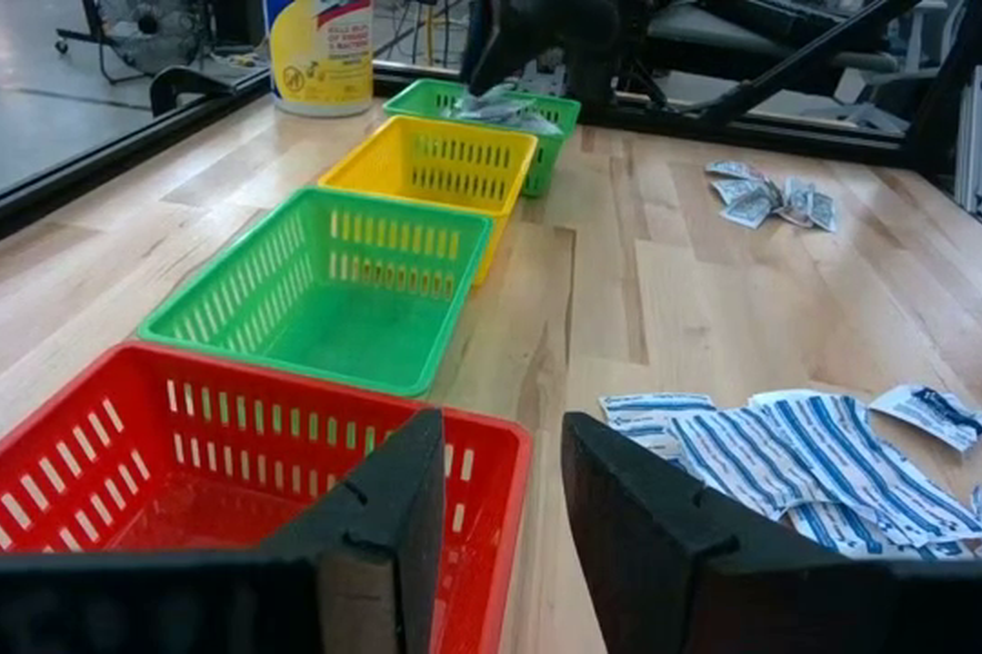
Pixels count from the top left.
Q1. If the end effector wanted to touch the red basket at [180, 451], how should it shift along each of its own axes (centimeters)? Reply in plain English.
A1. The fingertips will meet the red basket at [180, 451] after a gripper-frame move of 13.0 cm left, 8.1 cm down and 12.6 cm forward.

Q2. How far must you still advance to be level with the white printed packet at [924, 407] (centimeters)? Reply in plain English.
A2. Ignoring sideways offset, the white printed packet at [924, 407] is ahead of the fingertips along the approach axis by 19.7 cm.

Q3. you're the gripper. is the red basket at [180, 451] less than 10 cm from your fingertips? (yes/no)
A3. no

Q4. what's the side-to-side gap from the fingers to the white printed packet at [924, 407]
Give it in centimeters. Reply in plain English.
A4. The lateral move that lines the hand up with the white printed packet at [924, 407] is 25.3 cm right.

